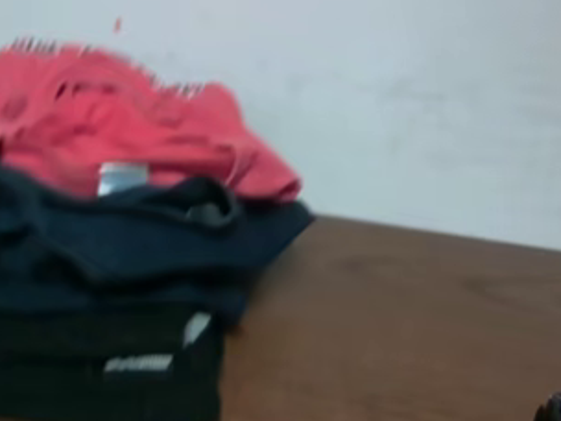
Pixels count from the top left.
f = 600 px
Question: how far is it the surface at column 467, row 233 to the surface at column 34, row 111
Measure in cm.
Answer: 44.9 cm

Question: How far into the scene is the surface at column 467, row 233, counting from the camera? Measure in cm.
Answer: 65.0 cm

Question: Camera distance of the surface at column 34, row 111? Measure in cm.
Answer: 43.2 cm

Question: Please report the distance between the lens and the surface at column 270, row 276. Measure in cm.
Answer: 52.9 cm

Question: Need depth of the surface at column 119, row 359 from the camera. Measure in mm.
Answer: 366 mm

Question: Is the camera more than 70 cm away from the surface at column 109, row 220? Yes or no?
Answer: No

